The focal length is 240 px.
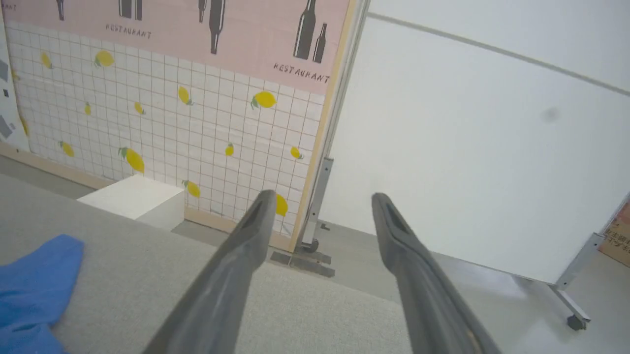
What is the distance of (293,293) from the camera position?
36.9cm

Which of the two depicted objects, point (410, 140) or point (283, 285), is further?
point (410, 140)

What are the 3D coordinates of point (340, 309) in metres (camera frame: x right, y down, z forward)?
(0.039, 0.201, 0.365)

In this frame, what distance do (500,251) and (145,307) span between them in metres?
1.243

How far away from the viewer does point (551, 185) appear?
888 mm

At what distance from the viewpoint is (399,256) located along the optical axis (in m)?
0.080

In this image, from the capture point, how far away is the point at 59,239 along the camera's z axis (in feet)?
1.078

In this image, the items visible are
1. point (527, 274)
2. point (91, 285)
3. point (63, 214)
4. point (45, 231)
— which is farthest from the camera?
point (527, 274)

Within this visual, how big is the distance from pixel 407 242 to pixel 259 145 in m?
0.792

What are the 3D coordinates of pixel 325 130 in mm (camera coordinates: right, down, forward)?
(35, -150, 797)

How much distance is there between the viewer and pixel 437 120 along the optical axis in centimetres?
87.2

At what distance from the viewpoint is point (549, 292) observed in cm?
114.2

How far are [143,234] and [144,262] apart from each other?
7.5 centimetres

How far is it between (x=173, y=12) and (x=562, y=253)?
1710 mm

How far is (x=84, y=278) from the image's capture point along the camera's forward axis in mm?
299

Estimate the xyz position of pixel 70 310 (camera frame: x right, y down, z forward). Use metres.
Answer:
(-0.275, 0.152, 0.258)

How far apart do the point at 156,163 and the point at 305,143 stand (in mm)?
593

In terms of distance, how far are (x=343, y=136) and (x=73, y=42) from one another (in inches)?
40.17

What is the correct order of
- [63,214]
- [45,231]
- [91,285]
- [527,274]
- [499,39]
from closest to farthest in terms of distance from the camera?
[91,285] < [45,231] < [63,214] < [499,39] < [527,274]

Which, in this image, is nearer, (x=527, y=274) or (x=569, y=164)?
(x=569, y=164)

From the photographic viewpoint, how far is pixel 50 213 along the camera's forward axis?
1.272 feet

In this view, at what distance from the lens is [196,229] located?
3.191 ft

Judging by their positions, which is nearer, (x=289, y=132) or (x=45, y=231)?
(x=45, y=231)
